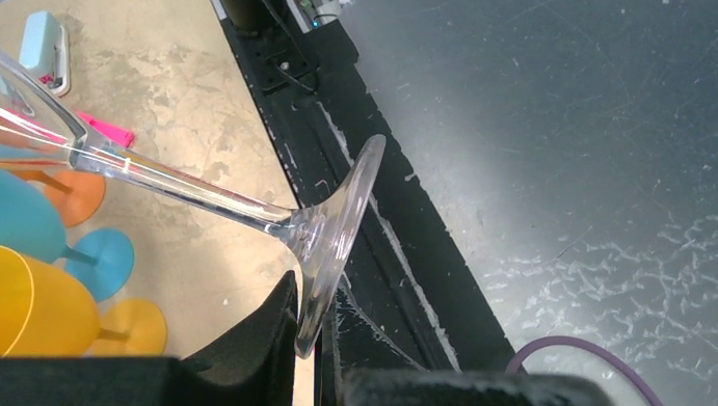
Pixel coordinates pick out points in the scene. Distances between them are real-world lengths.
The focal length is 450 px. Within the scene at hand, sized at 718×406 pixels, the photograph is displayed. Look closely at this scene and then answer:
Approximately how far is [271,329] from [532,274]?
1.090 ft

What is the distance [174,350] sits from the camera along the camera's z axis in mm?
396

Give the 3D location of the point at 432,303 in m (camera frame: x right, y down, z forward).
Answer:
(0.062, 0.085, 0.380)

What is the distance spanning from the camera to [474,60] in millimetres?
462

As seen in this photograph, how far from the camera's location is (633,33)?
0.45 metres

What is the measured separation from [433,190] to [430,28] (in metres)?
0.19

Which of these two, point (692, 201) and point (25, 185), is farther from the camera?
point (692, 201)

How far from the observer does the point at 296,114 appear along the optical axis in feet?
1.53

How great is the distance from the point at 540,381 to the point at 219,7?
1.941 ft

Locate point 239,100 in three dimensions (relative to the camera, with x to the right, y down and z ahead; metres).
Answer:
(-0.132, -0.113, 0.487)

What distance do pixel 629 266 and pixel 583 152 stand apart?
10.8 cm

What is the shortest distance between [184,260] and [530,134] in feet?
1.16

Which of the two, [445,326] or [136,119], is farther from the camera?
[136,119]

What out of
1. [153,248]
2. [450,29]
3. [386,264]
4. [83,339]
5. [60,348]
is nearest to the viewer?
[60,348]

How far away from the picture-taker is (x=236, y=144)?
1.533 ft

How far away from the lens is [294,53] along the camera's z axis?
48.4 centimetres

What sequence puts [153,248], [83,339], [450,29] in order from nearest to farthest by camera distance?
[83,339] < [153,248] < [450,29]

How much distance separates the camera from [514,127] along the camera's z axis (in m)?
0.43

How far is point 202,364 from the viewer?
0.07 m

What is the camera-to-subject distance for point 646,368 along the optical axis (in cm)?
34.8

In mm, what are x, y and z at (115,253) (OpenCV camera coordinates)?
(-244, 51, 435)

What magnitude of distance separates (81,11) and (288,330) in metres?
0.65

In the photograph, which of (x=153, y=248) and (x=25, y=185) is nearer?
(x=25, y=185)
